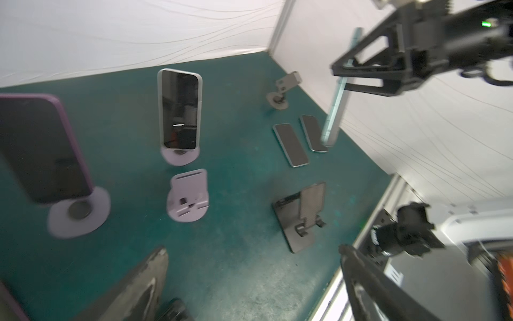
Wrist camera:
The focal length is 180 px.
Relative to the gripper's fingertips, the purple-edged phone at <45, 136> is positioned 0.259 metres left, 0.006 metres up and 0.146 metres forward.
